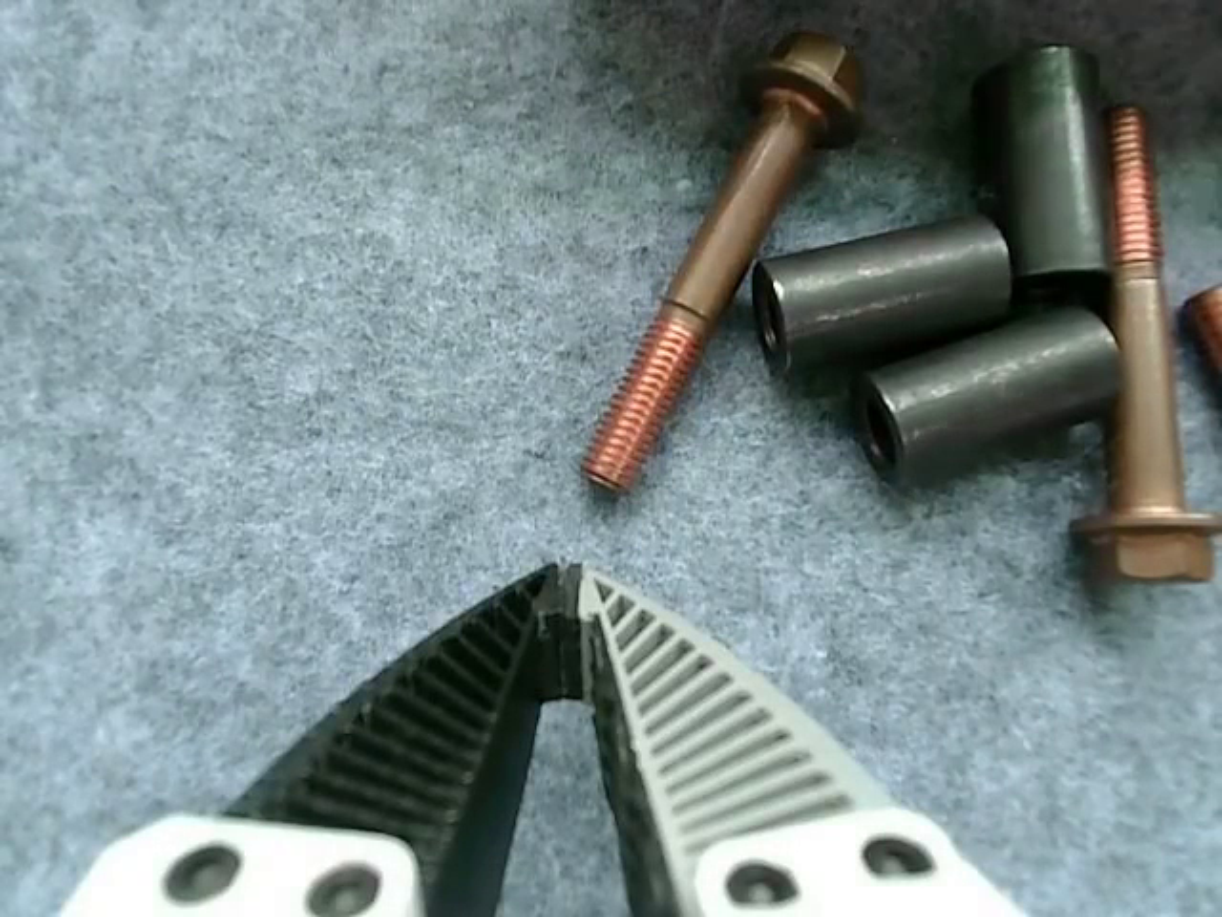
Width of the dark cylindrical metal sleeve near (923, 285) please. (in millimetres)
15 millimetres
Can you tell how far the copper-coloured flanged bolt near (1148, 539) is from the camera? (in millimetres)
117 millimetres
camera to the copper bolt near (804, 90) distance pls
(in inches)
4.8 inches
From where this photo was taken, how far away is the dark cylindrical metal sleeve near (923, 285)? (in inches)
4.6 inches
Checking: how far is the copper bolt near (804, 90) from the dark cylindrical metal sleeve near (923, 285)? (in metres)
0.033 metres
